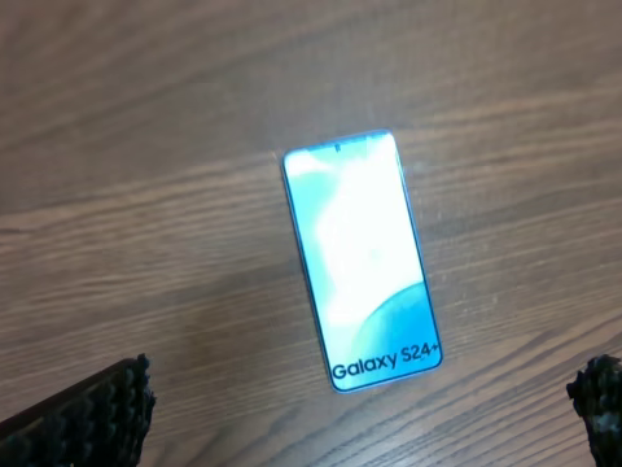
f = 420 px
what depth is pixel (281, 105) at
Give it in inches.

around 11.1 inches

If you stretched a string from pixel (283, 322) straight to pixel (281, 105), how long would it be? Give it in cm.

around 14.2 centimeters

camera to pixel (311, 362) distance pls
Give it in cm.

around 27.4 centimeters

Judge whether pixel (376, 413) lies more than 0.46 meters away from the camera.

no

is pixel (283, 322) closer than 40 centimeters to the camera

yes

